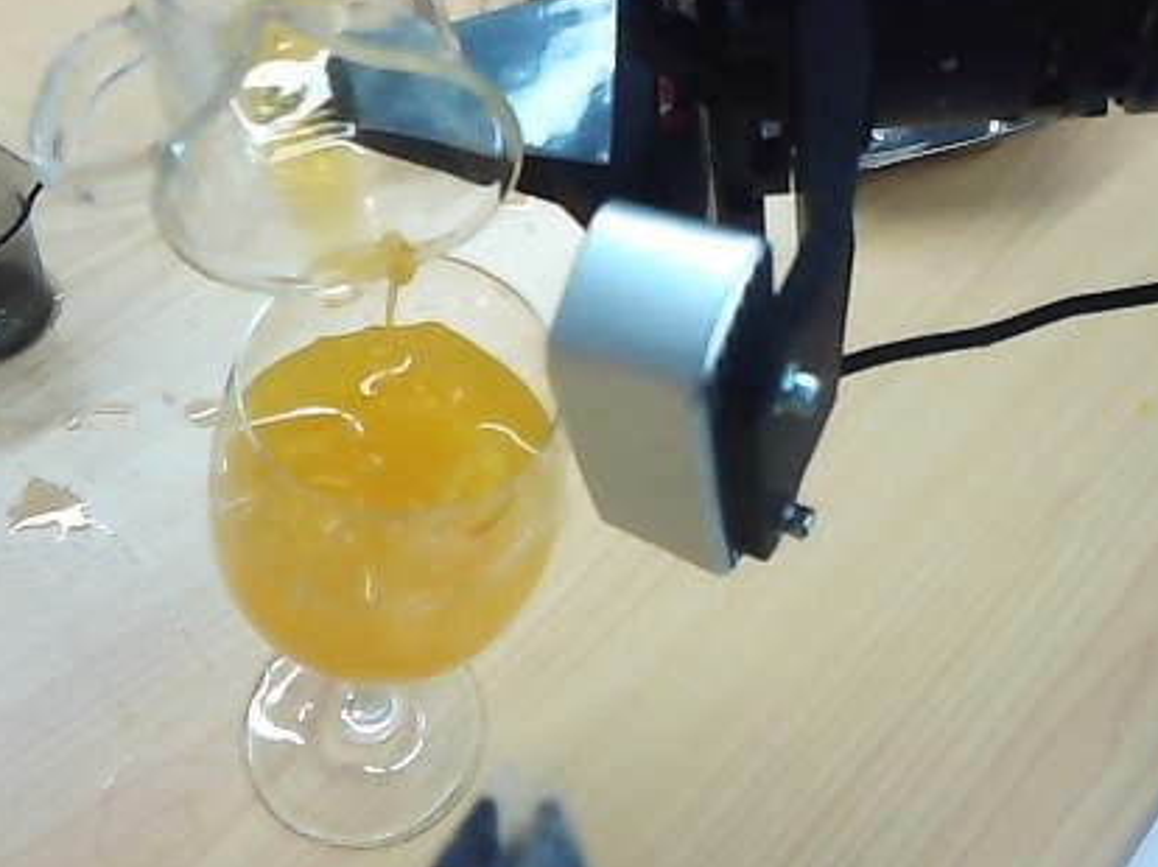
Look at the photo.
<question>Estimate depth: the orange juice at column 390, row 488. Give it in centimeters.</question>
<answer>26.7 cm from the camera.</answer>
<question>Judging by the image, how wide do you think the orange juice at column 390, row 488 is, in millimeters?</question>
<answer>72 mm</answer>
